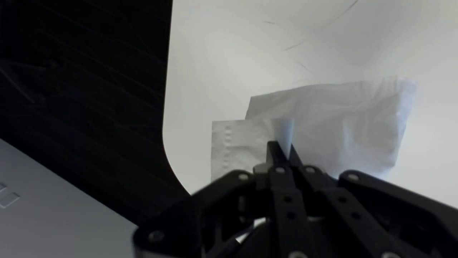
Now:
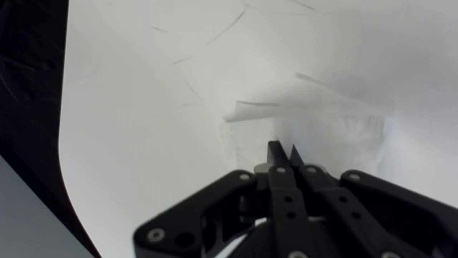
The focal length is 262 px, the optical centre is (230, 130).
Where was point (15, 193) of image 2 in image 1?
[53, 188]
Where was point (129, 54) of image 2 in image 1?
[241, 49]
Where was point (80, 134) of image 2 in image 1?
[188, 121]
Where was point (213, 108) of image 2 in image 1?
[325, 81]
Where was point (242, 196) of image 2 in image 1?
on the gripper
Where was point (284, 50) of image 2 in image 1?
[393, 28]
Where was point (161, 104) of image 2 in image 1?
[273, 85]
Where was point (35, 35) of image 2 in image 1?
[35, 33]
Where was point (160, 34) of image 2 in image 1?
[273, 29]
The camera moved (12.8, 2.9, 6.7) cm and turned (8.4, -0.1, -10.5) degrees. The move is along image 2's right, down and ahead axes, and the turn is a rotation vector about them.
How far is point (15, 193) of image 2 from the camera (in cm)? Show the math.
In image 1: (53, 188)
Lens distortion: small
Without the rotation = (53, 188) rotated by (-8.4, 0.1, 10.5) degrees = (36, 194)
Disparity in x = 36 - 15 = 21 px
Pixels from centre = 36 - 230 = -194 px
Depth = (focal length × move right - pixels from centre × move ahead) / disparity = (262 × 12.8 - (-194) × 6.7) / 21 = (3353.6 - (-1299.8)) / 21 = 4653.4 / 21 = 221.6 cm
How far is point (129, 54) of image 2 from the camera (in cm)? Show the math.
In image 1: (241, 49)
Lens distortion: small
Without the rotation = (241, 49) rotated by (-8.4, 0.1, 10.5) degrees = (252, 93)
Disparity in x = 252 - 129 = 123 px
Pixels from centre = 252 - 230 = 22 px
Depth = (focal length × move right - pixels from centre × move ahead) / disparity = (262 × 12.8 - 22 × 6.7) / 123 = (3353.6 - 147.4) / 123 = 3206.2 / 123 = 26.1 cm
